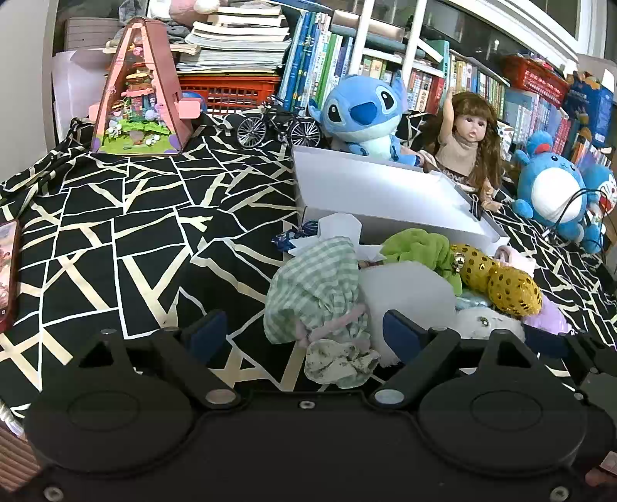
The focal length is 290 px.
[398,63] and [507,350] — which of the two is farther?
[398,63]

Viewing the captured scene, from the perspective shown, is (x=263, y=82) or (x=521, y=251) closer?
(x=521, y=251)

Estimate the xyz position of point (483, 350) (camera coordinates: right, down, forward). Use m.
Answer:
(0.057, 0.034, 0.076)

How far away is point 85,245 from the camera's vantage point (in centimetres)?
22.2

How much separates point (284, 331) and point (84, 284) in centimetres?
17.4

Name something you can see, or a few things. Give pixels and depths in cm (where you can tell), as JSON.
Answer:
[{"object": "white tray", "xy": [386, 193], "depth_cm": 41.1}, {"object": "blue round plush", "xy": [552, 189]}, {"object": "phone", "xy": [8, 278]}, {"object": "Stitch plush", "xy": [363, 116], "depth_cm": 44.5}, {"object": "white foam block", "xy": [409, 294], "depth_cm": 17.7}, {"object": "toy bicycle", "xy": [278, 128], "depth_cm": 52.9}]

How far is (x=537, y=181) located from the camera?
490 mm

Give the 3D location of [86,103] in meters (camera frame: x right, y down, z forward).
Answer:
(-0.442, -0.281, 0.399)

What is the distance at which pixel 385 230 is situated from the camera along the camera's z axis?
0.300 meters

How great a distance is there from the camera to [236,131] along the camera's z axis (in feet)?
1.590

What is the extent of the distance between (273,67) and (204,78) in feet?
0.451

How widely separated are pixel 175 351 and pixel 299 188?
0.263 metres

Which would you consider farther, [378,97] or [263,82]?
[263,82]

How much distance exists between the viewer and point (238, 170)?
410 mm

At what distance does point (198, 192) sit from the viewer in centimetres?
33.6

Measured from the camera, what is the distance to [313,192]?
35.9cm

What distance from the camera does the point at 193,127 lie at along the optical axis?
513 mm

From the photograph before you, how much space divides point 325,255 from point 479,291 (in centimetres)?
18.3
